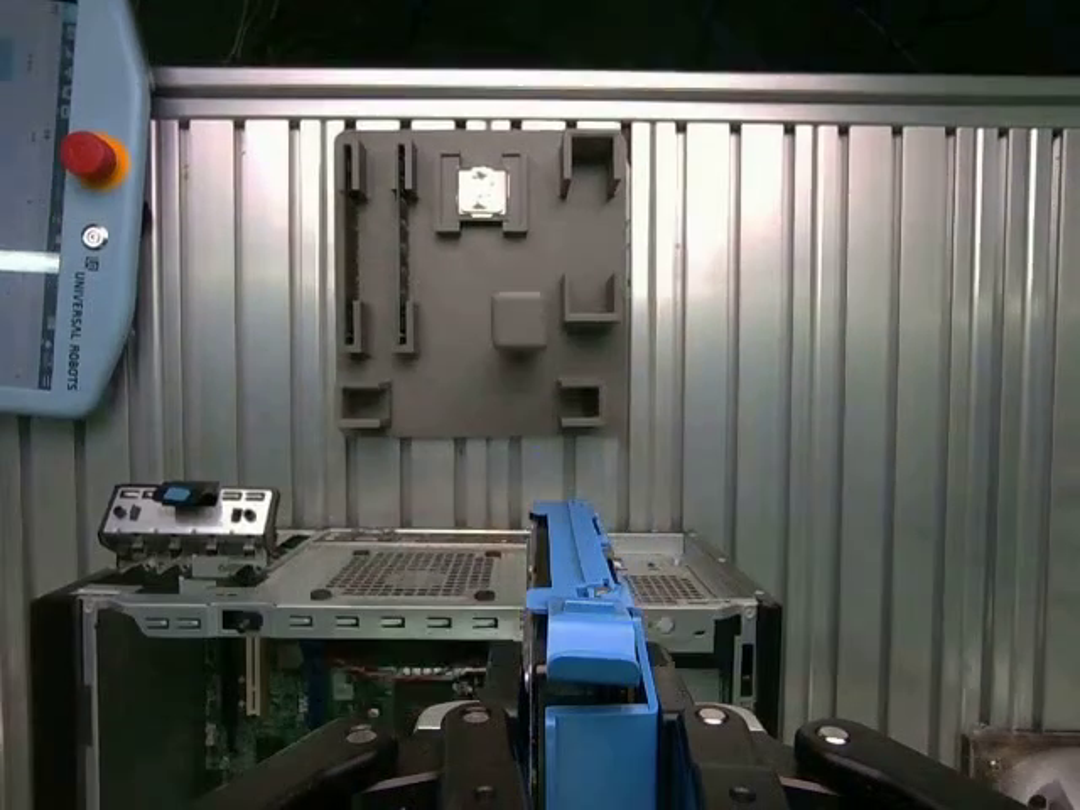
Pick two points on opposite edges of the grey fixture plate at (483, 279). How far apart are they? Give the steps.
Actual span ≈ 21.6 cm
Edges: (483, 130), (483, 436)
Span in the image = 436 − 130 = 306 px
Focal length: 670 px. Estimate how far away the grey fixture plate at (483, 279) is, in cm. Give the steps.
Depth = focal length × actual span / span in the image = 670 × 21.6 / 306 = 47.3 cm
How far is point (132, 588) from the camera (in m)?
0.336
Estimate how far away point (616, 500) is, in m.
0.492
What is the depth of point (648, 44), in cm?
129.7
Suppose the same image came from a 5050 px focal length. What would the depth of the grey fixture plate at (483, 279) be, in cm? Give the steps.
Depth = focal length × actual span / span in the image = 5050 × 21.6 / 306 = 356.5 cm
